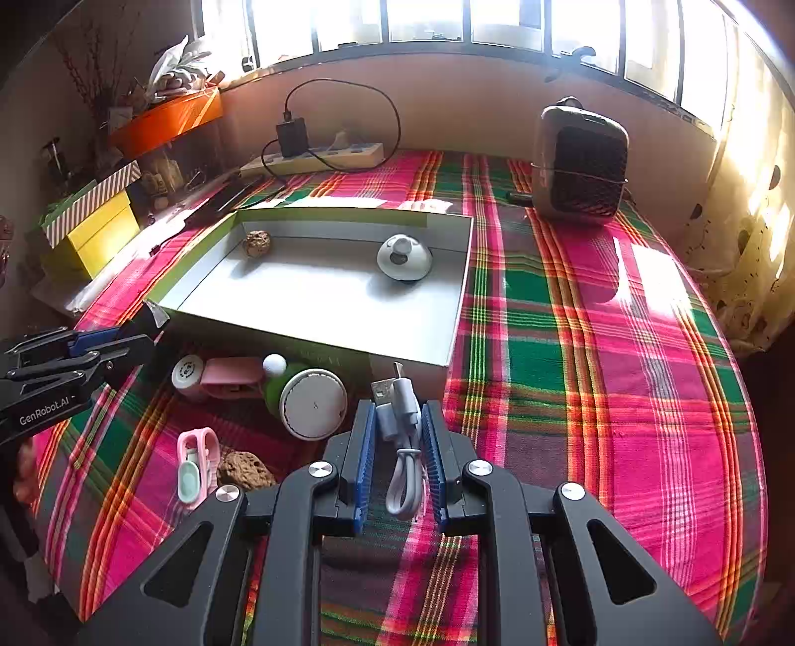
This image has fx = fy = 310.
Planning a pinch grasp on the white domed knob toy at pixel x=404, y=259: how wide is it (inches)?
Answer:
1.6
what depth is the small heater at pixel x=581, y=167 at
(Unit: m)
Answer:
0.240
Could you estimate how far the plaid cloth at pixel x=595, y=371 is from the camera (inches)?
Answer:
6.6
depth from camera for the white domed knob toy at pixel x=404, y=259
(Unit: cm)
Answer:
22.1
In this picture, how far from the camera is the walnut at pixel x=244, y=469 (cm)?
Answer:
11.5
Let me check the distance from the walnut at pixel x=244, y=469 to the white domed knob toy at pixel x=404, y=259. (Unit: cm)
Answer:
17.3
